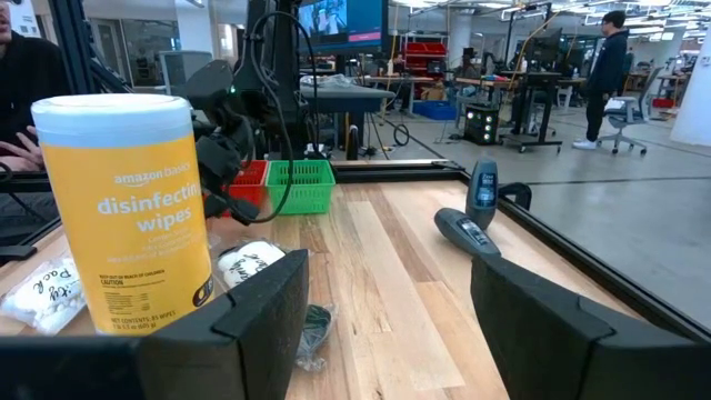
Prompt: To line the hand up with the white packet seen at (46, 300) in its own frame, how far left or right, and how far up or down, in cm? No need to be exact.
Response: 30 cm to the left, 15 cm down

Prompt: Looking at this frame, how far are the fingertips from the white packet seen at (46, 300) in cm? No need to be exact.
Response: 39 cm

